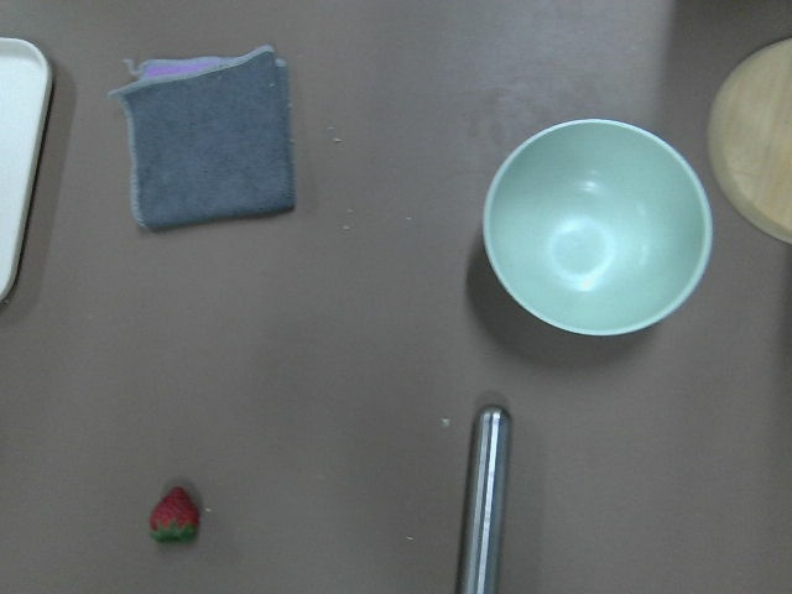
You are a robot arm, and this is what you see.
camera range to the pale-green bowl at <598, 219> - 16 inches.
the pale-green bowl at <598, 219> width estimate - 5 inches.
